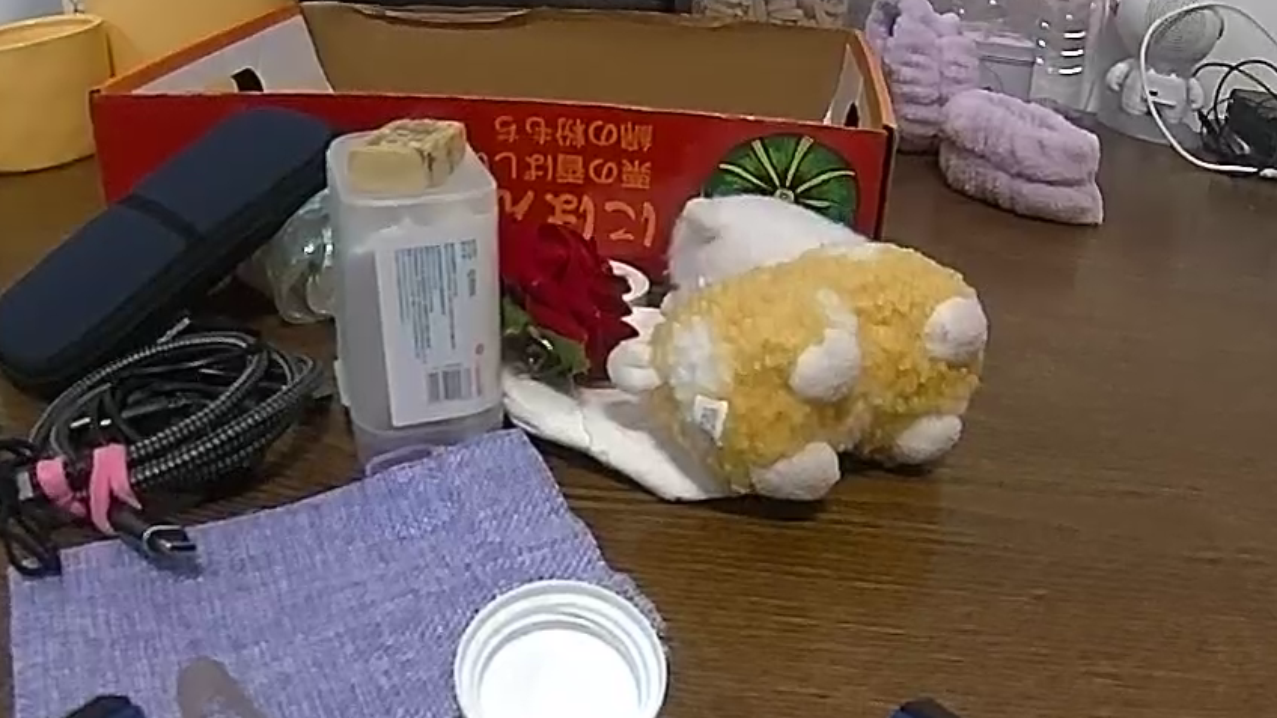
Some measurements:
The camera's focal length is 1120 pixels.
With x increasing rightward, is the step dx from the image centre to the yellow mug positive?
Options: no | yes
no
If the yellow plush toy and the yellow mug were packed in a box in reverse order from how the photo shows them, which side would the yellow plush toy be on, right or left?
Options: right | left
left
If they were exactly equal in size, which would fill less of the frame: the yellow plush toy or the yellow mug?
Options: the yellow mug | the yellow plush toy
the yellow mug
If a torch held at the camera lights two identical objects, which ends up lit more strongly, the yellow mug or the yellow plush toy?
Options: the yellow plush toy | the yellow mug
the yellow plush toy
